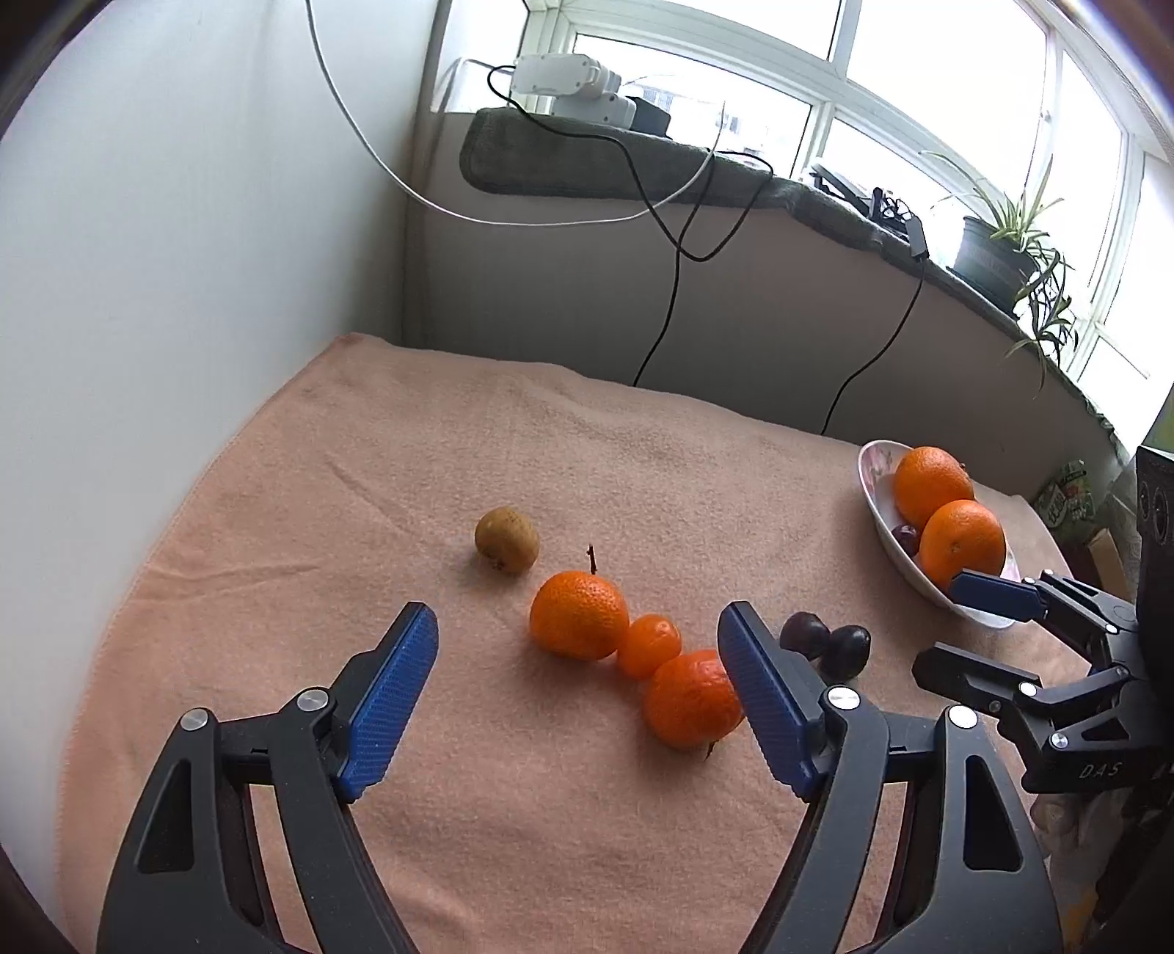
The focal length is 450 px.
the kiwi distance from viewpoint:
18.4 centimetres
width across the kiwi:
3.0 centimetres
